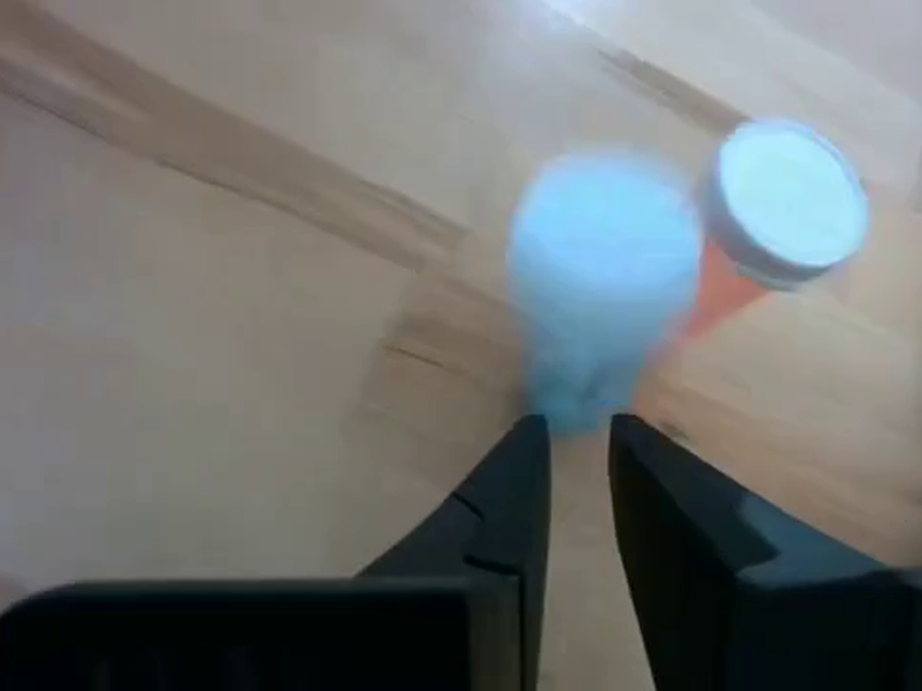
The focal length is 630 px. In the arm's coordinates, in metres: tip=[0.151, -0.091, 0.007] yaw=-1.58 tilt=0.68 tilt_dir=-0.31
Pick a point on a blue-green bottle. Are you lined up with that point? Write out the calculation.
Blue-green bottle: pixel (592, 269)
Spot straight below the gripper: (551, 461)
Gap right in the image ≈ -0.010 m (as if seen from straight overhead; perspective puts the point's pixel right of the landing spot)
Gap up in the image ≈ 0.020 m
Image right, in the arm's axes = (cos(yaw), sin(yaw)) = (cos(-1.58), sin(-1.58)) = (-0.009, -1.000)
Image up, in the arm's axes = (-sin(yaw), cos(yaw)) = (1.000, -0.009)
Move = gap right × image right + gap up × image up = -0.010 × (-0.009, -1.000) + 0.020 × (1.000, -0.009) = (0.020, 0.010) m
New position = tip + move = (0.151, -0.091) + (0.020, 0.010) = (0.171, -0.081) m
Length of the move = √(0.020² + 0.010²) = 0.022 m
Lined up (within 0.02 m)? 0.022 ≥ 0.02, so no
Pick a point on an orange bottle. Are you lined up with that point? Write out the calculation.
Orange bottle: pixel (778, 212)
Spot straight below the gripper: (551, 461)
Gap right in the image ≈ 0.019 m
Gap up in the image ≈ 0.031 m
Image right, in the arm's axes = (cos(yaw), sin(yaw)) = (cos(-1.58), sin(-1.58)) = (-0.009, -1.000)
Image up, in the arm's axes = (-sin(yaw), cos(yaw)) = (1.000, -0.009)
Move = gap right × image right + gap up × image up = 0.019 × (-0.009, -1.000) + 0.031 × (1.000, -0.009) = (0.031, -0.019) m
New position = tip + move = (0.151, -0.091) + (0.031, -0.019) = (0.182, -0.110) m
Length of the move = √(0.031² + (-0.019)²) = 0.036 m
Lined up (within 0.02 m)? 0.036 ≥ 0.02, so no
